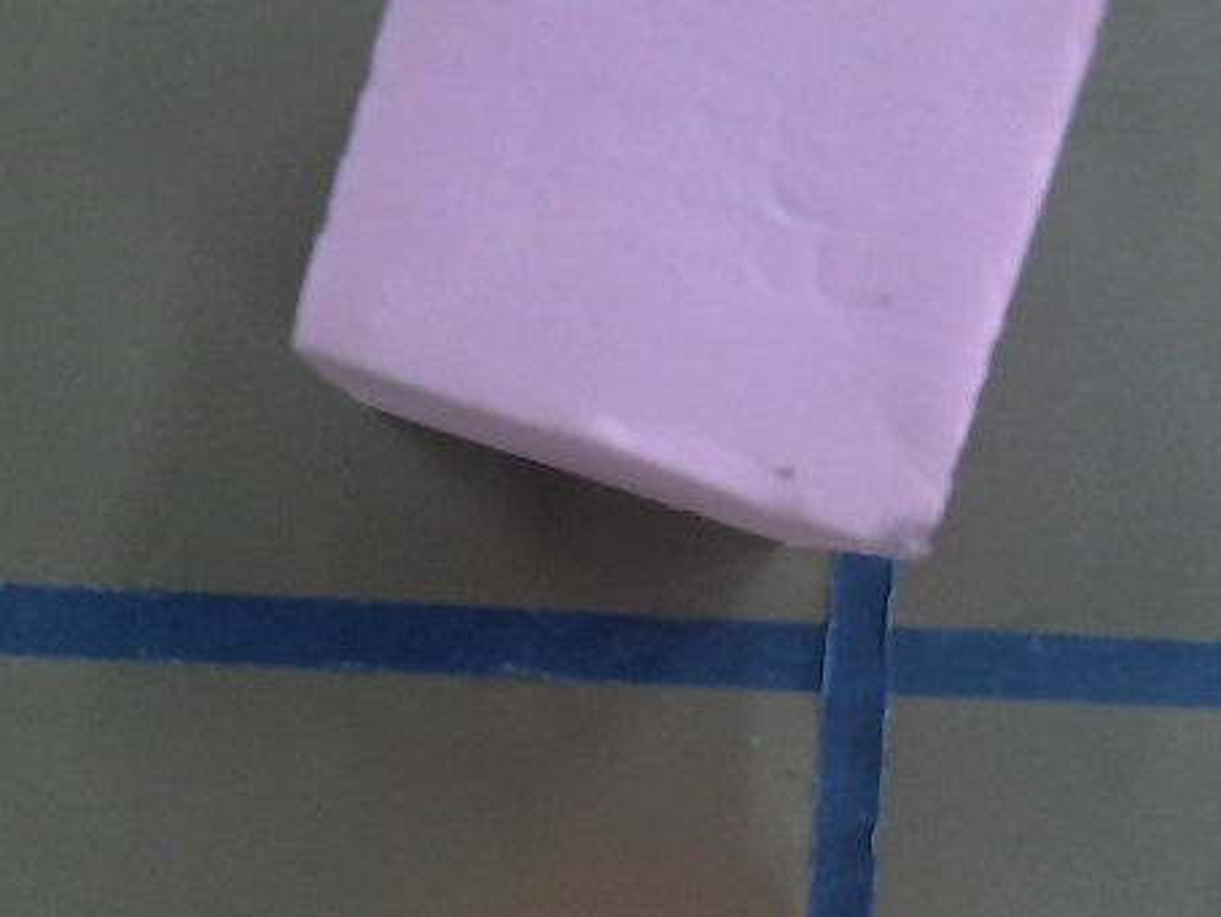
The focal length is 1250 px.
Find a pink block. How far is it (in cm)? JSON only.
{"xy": [689, 194], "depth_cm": 11.4}
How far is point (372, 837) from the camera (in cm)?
17.4
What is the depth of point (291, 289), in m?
0.170
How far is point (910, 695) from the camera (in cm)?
17.9
